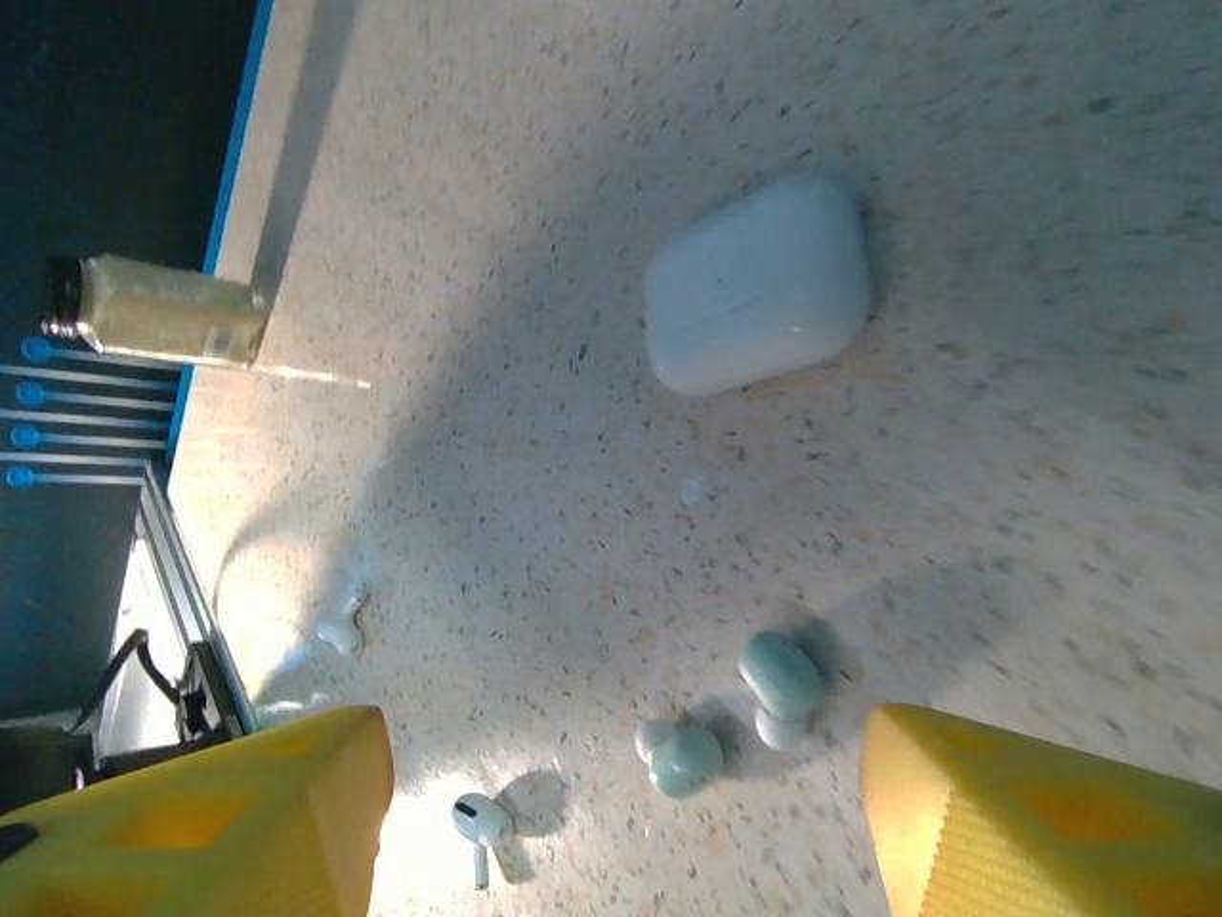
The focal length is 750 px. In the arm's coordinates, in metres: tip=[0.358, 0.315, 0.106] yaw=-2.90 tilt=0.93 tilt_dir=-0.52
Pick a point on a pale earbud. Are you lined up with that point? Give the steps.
Pale earbud: pixel (482, 820)
Going straight down, the gripper lands at: (929, 663)
Gap right in the picture ≈ -0.153 m
Gap up in the picture ≈ -0.065 m
Picture right, in the arm's axes = (cos(yaw), sin(yaw)) = (cos(-2.90), sin(-2.90)) = (-0.971, -0.239)
Picture up, in the arm's axes = (-sin(yaw), cos(yaw)) = (0.239, -0.971)
Move = gap right × picture right + gap up × picture up = -0.153 × (-0.971, -0.239) + (-0.065) × (0.239, -0.971) = (0.133, 0.100) m
Goal = tip + move = (0.358, 0.315) + (0.133, 0.100) = (0.491, 0.415) m
Distance to move = √(0.133² + 0.100²) = 0.166 m
Lined up (within 0.02 m)? 0.166 ≥ 0.02, so no
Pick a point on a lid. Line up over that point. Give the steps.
Lid: pixel (65, 277)
Going straight down, the gripper lands at: (929, 663)
Gap right in the picture ≈ -0.397 m
Gap up in the picture ≈ 0.171 m
Picture right, in the arm's axes = (cos(yaw), sin(yaw)) = (cos(-2.90), sin(-2.90)) = (-0.971, -0.239)
Picture up, in the arm's axes = (-sin(yaw), cos(yaw)) = (0.239, -0.971)
Move = gap right × picture right + gap up × picture up = -0.397 × (-0.971, -0.239) + 0.171 × (0.239, -0.971) = (0.426, -0.071) m
Goal = tip + move = (0.358, 0.315) + (0.426, -0.071) = (0.784, 0.244) m
Distance to move = √(0.426² + (-0.071)²) = 0.432 m
Already lined up (within 0.02 m)? 0.432 ≥ 0.02, so no
